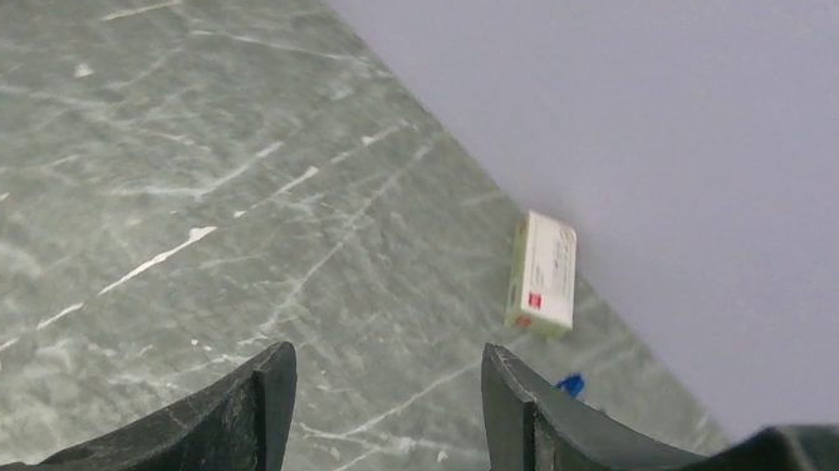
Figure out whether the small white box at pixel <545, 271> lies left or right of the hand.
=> Hmm, right.
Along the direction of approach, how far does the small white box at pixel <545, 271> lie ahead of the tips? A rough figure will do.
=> Around 26 cm forward.
